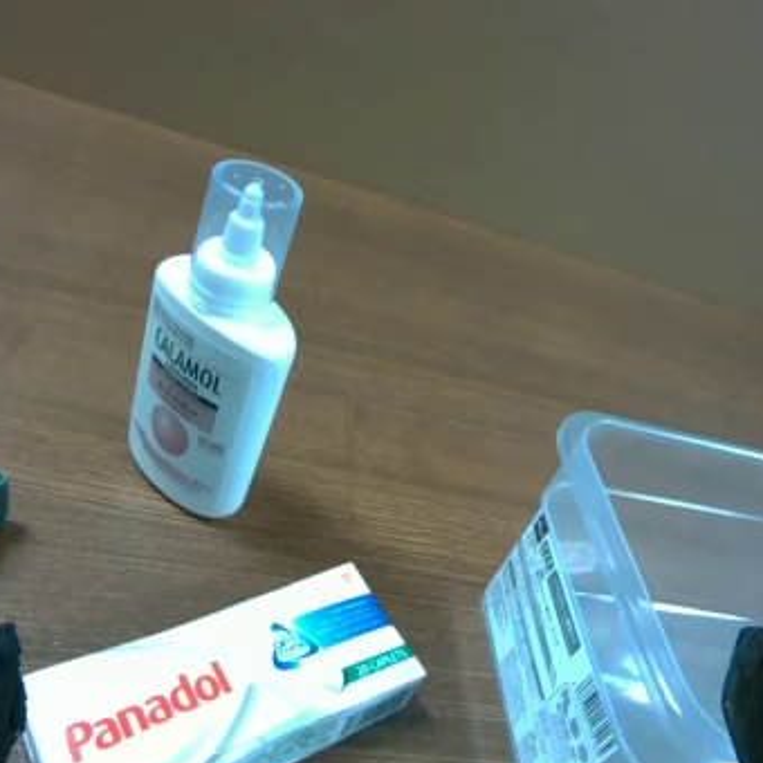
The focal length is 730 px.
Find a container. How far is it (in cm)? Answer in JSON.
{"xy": [699, 537], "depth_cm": 30.1}
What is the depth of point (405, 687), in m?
0.247
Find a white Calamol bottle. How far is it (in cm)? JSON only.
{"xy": [221, 344], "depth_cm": 24.5}
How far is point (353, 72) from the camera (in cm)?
54.8
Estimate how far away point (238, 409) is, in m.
0.260
